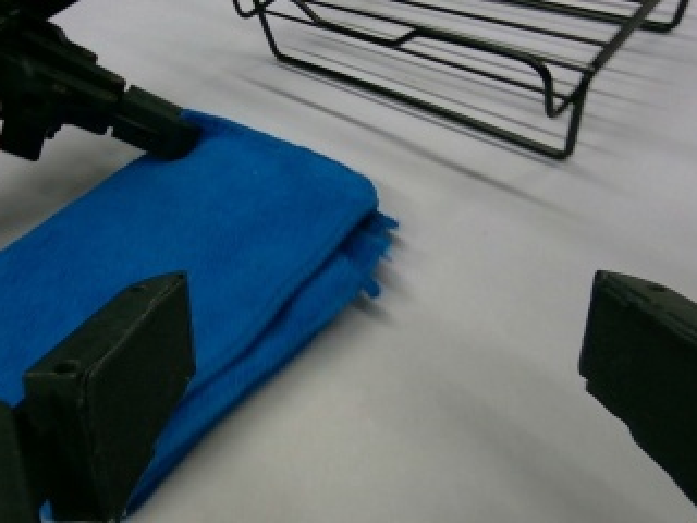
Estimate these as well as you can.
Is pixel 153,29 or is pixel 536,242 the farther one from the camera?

pixel 153,29

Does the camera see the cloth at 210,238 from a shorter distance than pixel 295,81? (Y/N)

Y

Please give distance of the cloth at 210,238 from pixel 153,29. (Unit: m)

0.266

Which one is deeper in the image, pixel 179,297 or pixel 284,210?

pixel 284,210

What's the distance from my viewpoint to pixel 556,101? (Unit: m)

0.230

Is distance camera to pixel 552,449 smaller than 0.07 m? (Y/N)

N

